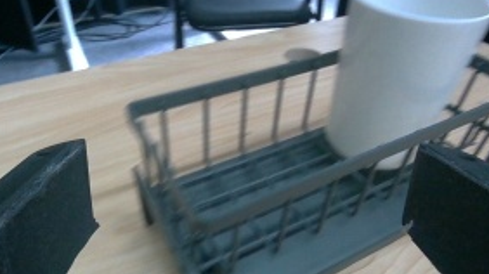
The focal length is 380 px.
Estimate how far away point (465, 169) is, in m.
0.079
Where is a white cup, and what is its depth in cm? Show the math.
Location: (401, 63)
Edge pixels: (338, 57), (460, 80)
Size in pixels = sqrt((460 - 338)^2 + (80 - 57)^2) = 124 px
Physical size ≈ 6.6 cm
Distance = focal length * physical size / size in pixels = 380 * 6.6 / 124 = 20.2 cm
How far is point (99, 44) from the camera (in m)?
1.854
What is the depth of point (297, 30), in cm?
53.2
